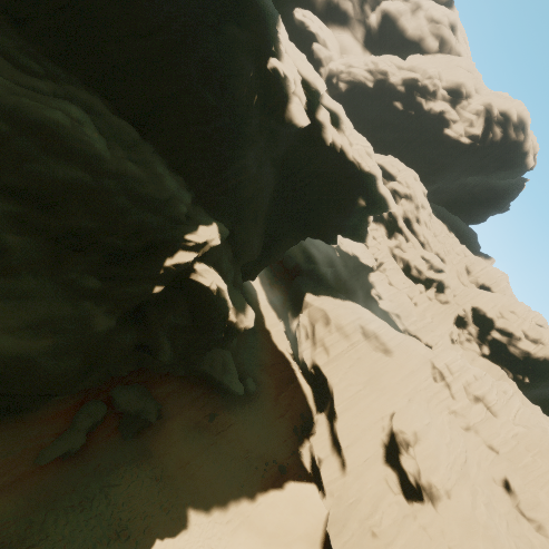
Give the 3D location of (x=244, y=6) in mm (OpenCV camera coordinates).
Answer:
(-1561, -14450, 20322)

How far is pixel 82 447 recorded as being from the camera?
1855 centimetres

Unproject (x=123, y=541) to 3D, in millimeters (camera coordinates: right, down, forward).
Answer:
(-7676, 13652, 17700)

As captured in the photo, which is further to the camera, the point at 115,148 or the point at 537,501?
the point at 537,501

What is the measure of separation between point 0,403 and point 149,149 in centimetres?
1275

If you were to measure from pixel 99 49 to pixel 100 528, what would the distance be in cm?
2304

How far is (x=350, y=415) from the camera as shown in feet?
101

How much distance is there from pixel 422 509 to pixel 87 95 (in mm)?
32153

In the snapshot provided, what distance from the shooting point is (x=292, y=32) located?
7025cm

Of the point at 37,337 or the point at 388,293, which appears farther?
the point at 388,293

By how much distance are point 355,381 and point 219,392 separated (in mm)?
13410

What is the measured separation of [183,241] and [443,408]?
1157 inches

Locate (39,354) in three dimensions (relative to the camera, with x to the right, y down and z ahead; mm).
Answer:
(-7863, 2741, 12194)

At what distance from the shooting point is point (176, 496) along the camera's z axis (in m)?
21.5

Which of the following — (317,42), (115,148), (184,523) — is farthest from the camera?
(317,42)

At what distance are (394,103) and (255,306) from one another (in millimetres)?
50055

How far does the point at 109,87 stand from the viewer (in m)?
18.5

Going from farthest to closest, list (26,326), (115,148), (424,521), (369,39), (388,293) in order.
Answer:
(369,39)
(388,293)
(424,521)
(115,148)
(26,326)

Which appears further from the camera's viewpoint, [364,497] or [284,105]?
[364,497]

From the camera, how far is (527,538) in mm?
22493

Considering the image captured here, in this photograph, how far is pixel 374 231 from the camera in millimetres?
52149

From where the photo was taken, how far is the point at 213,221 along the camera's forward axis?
19591mm

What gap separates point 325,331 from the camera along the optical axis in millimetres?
37885
